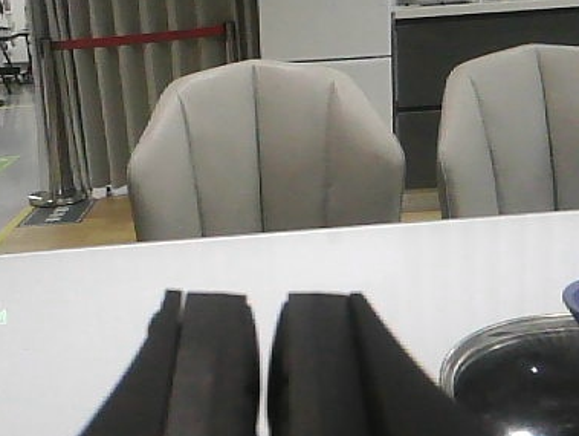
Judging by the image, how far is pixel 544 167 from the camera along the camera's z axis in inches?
54.04

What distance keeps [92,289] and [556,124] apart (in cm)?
95.3

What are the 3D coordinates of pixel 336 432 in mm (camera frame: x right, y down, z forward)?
(5, 24, 88)

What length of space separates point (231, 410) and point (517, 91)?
1.36 m

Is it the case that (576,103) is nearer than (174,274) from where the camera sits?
No

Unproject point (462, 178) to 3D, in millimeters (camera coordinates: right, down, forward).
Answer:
(288, -67, 1261)

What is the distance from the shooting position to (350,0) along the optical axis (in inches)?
122.55

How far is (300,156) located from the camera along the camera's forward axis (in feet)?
4.43

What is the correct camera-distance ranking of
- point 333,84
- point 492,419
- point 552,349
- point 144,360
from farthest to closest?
point 333,84
point 552,349
point 492,419
point 144,360

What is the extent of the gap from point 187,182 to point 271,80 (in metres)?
0.25

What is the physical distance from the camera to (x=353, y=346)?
10.3 cm

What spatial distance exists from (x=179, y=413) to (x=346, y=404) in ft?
0.07

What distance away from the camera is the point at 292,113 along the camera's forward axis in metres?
1.35

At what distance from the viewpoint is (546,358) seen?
0.40m

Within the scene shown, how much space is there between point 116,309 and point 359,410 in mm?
639

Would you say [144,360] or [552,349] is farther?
[552,349]

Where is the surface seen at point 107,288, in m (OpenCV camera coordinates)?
(-0.182, 0.070, 0.751)

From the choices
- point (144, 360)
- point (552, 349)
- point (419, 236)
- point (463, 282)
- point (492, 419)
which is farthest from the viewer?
point (419, 236)

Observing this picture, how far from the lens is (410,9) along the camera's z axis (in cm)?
325.1

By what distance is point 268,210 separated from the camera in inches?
54.17

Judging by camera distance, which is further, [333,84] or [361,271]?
[333,84]

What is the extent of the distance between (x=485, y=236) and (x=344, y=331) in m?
0.78

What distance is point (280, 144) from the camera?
1361 mm
